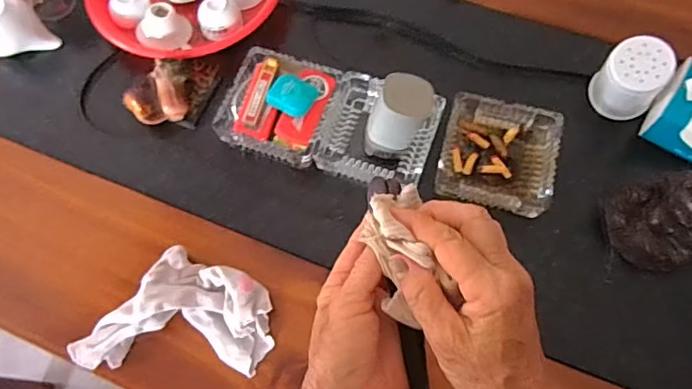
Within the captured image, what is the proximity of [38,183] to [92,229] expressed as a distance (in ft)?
0.316

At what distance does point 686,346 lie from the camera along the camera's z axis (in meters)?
0.532

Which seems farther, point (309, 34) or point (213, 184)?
point (309, 34)

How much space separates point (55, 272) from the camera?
56.8 centimetres

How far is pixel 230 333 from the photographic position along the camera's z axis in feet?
1.727

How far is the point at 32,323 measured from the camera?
546mm

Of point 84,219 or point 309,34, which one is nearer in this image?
point 84,219

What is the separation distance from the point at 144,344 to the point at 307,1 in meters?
0.472

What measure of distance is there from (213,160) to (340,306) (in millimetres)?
358

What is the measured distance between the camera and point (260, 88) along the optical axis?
59.6 cm

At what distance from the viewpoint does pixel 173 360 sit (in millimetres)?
531

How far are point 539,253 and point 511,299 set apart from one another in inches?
12.77

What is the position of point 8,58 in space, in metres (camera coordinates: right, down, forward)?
(-0.440, -0.177, 0.687)

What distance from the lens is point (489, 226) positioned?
308mm

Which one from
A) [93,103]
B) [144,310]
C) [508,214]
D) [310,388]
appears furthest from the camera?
[93,103]

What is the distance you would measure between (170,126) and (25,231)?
0.200m

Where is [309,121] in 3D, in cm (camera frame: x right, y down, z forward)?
(-4.2, -8.1, 60.0)

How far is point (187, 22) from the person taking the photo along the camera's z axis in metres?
0.686

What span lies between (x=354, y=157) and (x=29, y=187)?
380mm

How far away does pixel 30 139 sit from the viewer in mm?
638

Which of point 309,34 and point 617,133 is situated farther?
point 309,34

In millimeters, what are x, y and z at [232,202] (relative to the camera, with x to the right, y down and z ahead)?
(-128, 10, 596)

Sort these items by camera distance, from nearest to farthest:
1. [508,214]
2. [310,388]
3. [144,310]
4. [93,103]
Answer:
[310,388], [144,310], [508,214], [93,103]
